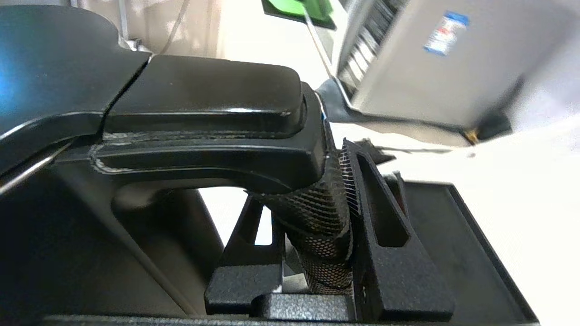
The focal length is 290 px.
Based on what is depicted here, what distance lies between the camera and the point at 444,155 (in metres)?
0.576

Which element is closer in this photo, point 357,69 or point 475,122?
point 357,69

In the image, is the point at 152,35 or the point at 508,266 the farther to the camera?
the point at 152,35

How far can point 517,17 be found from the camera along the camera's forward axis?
501 millimetres

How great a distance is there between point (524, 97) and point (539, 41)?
0.389 ft

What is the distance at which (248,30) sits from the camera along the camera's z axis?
0.786m

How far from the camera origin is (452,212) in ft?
1.643

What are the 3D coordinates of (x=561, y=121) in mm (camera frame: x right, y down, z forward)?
(530, -86, 566)

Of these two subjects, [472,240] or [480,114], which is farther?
[480,114]

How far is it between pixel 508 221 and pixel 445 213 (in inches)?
6.33

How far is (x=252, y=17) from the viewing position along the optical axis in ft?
2.780

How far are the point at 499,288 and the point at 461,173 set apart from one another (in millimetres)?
234

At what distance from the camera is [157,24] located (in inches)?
57.02

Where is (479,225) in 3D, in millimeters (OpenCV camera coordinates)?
(334, 108, 514)

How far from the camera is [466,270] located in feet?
1.417

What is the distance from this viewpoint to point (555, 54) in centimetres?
59.2

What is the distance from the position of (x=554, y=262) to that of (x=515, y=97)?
0.350 m
